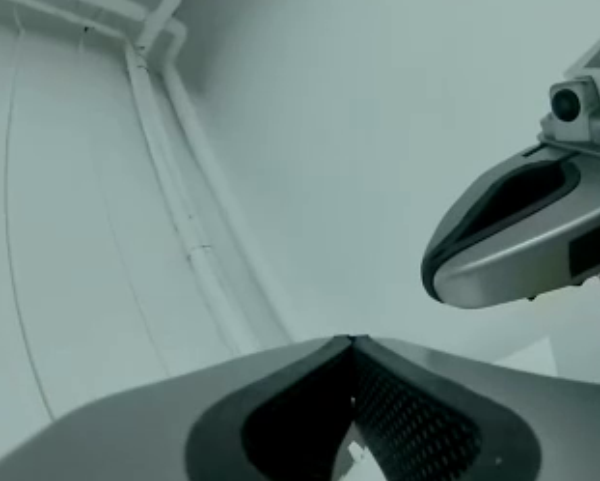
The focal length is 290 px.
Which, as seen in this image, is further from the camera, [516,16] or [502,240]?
[516,16]

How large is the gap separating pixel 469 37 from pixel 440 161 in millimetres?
502

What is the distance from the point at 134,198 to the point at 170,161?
218 millimetres

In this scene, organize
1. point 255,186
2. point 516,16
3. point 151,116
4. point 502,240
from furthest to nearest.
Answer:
point 255,186, point 151,116, point 516,16, point 502,240

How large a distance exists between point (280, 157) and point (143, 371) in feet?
3.372

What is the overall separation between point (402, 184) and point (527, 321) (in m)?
0.679

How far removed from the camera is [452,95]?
88.6 cm

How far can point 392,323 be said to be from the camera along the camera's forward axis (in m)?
1.104

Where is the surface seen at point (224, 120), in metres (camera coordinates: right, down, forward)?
(-0.451, -0.674, 1.594)

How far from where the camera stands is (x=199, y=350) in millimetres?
917

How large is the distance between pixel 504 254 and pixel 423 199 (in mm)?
1003

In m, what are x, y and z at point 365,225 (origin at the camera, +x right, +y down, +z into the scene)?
(0.259, -0.058, 1.139)

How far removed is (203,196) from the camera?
1.294 meters

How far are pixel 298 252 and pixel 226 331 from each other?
504 mm

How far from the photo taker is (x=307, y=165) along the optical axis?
4.217ft

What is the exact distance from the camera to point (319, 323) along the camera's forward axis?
4.200 ft

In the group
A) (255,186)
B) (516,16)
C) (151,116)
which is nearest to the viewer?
(516,16)

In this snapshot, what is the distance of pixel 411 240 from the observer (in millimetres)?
1037

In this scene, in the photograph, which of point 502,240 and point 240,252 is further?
point 240,252

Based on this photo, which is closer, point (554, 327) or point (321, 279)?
point (554, 327)

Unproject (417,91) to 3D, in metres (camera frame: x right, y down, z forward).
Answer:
(0.442, -0.569, 0.960)

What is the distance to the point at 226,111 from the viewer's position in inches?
62.25

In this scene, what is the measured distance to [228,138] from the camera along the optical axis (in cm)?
158.3
